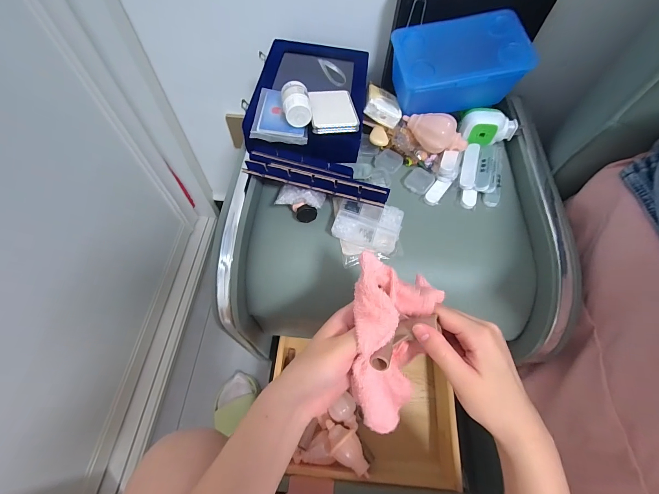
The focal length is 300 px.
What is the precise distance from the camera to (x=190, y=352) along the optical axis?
0.755 meters

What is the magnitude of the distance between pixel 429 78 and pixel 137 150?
55.0cm

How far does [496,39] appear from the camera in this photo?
14.70 inches

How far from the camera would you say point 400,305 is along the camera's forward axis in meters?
0.254

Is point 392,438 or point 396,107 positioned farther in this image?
point 392,438

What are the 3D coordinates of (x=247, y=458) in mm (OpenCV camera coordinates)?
(-65, 167, 235)

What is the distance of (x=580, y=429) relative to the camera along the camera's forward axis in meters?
0.357

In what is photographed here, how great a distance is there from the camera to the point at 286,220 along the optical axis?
40.2cm

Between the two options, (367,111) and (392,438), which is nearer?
(367,111)

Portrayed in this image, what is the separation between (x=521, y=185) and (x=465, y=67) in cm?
18.3

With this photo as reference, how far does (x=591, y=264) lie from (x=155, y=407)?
2.878ft

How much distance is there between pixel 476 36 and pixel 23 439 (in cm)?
84.9

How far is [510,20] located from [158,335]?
0.929 m

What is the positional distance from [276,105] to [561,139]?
1.337 feet

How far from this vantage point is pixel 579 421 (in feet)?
1.180

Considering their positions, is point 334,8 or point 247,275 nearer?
point 247,275

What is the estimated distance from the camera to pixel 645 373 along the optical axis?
0.302m

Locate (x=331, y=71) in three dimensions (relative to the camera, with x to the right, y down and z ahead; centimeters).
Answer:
(0.3, -28.0, 47.4)

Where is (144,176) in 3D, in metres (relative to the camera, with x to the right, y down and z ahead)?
(-0.391, -0.150, 0.625)

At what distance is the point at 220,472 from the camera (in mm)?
238

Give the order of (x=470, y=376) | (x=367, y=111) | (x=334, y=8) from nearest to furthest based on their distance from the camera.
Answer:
(x=470, y=376), (x=367, y=111), (x=334, y=8)

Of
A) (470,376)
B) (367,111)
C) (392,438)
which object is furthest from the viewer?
(392,438)

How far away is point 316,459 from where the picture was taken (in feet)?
1.671
